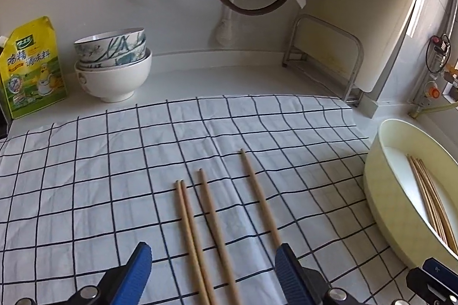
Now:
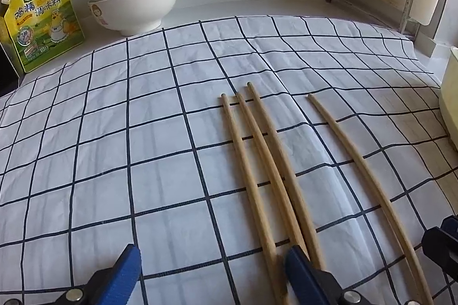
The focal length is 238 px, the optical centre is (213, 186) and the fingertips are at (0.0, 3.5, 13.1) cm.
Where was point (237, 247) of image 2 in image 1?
[186, 290]
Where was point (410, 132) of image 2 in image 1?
[326, 202]
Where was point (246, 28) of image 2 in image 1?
[204, 110]
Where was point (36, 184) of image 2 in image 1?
[41, 237]
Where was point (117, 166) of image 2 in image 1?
[106, 232]
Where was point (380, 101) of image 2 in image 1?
[305, 178]
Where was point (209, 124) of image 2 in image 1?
[170, 203]
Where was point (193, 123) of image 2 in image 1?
[158, 202]
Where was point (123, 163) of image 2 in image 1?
[110, 230]
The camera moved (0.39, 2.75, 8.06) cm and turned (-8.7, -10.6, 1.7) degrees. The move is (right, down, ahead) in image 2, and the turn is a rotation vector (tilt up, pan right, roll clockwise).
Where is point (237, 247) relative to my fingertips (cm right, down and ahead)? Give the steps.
Match in image 1: (186, 290)
Lens distortion: small
With the camera's turn undone = (186, 290) rotated by (8.7, 10.6, -1.7) degrees = (233, 249)
Shift in x = 233 - 237 = -4 px, too small to triangulate
Depth ≈ 12.5 cm
Right of the camera = (x - centre x) · depth / focal length = (237 - 213) · 12.5 / 238 = 1.3 cm
Down from the camera = (y - centre y) · depth / focal length = (247 - 186) · 12.5 / 238 = 3.2 cm
Offset = (right, down, depth) - fingertips = (1.3, 3.2, 12.5) - (0.0, 3.5, 13.1) = (1.3, -0.3, -0.6) cm
Between the fingers? yes
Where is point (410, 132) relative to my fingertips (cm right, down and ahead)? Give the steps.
Match in image 1: (326, 202)
Lens distortion: too large to triangulate
Depth ≈ 16.4 cm
Right of the camera ≈ 18.8 cm
Down from the camera ≈ -5.1 cm
Offset = (right, down, depth) - fingertips = (18.8, -5.1, 16.4) - (0.0, 3.5, 13.1) = (18.8, -8.6, 3.3) cm
Between the fingers? no
